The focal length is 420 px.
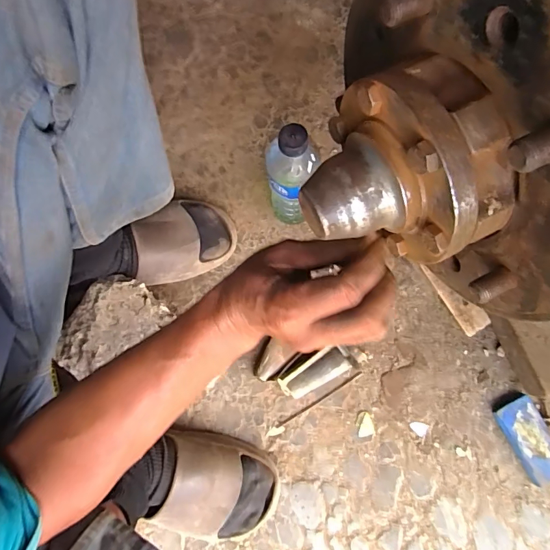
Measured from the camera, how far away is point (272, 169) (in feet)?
1.632

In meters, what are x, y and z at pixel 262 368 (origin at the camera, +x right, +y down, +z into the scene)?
(-0.018, 0.132, 0.602)

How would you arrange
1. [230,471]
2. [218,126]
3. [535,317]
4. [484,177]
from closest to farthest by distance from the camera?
[484,177]
[535,317]
[230,471]
[218,126]

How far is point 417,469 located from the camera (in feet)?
1.951

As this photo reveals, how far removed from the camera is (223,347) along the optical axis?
34.5cm

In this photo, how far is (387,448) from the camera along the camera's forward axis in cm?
60.0

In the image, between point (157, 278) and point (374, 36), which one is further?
point (157, 278)

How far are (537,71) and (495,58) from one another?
0.076 feet

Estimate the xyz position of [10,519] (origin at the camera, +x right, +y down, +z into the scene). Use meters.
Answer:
(-0.176, 0.162, 0.290)

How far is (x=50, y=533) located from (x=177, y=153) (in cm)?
54.4

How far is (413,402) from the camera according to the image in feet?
2.028

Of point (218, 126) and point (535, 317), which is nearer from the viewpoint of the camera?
point (535, 317)

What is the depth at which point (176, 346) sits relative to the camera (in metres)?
0.335

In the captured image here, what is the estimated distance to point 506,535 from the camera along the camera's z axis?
1.876ft

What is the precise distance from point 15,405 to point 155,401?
0.165m

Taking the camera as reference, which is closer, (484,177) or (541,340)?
(484,177)

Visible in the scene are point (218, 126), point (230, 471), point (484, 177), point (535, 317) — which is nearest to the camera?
point (484, 177)

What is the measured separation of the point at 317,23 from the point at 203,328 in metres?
0.661

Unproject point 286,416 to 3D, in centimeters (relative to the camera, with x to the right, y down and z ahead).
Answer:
(1.6, 20.3, 61.3)

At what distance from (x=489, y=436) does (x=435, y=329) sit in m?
0.161

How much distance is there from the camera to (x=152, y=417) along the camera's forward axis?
344mm

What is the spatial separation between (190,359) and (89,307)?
272mm

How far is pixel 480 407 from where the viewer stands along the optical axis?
610 mm
